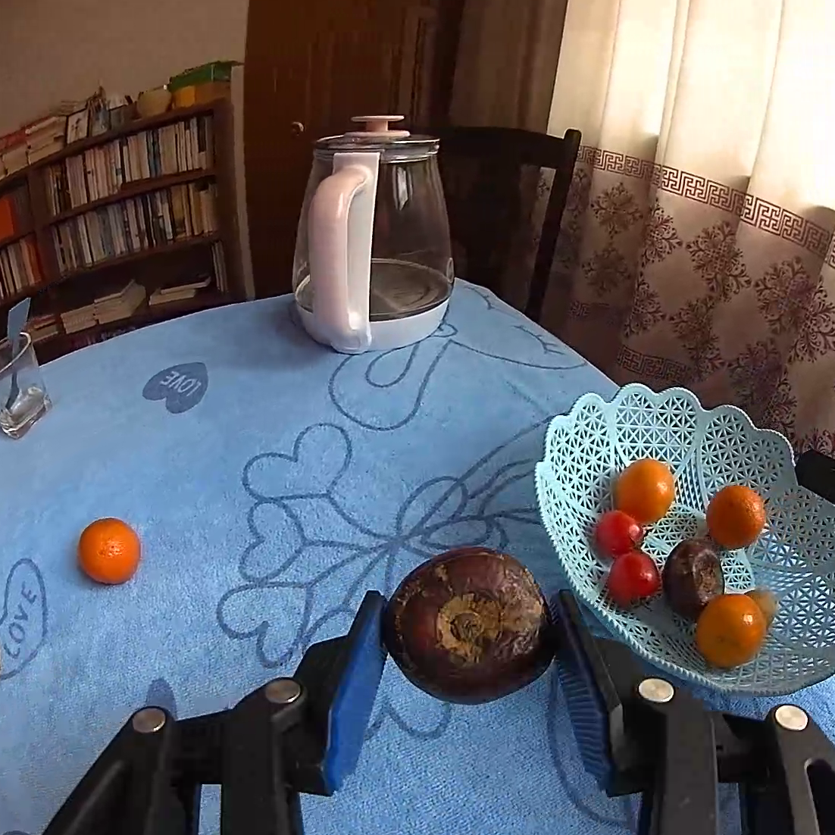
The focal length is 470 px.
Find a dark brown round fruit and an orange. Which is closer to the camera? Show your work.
Dark brown round fruit: at (467, 633), depth ≈ 10.4 cm
Orange: at (109, 545), depth ≈ 19.1 cm
Compare the depths: 10.4 < 19.1
Answer: dark brown round fruit
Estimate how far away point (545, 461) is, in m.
0.242
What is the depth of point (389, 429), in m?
0.313
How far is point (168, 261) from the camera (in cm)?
142.1
